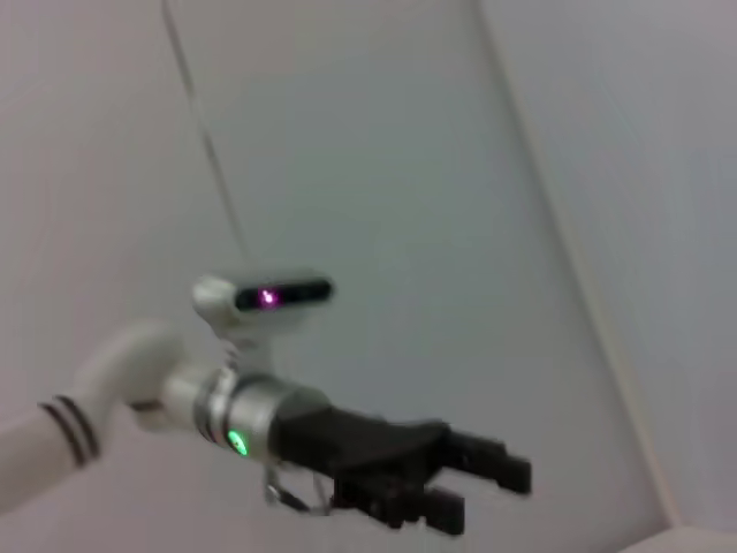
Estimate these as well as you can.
lens-to-point (571, 146) distance ... 87.3 cm
point (150, 484) distance from viewpoint ... 77.2 cm
point (579, 319) depth estimate ... 92.5 cm
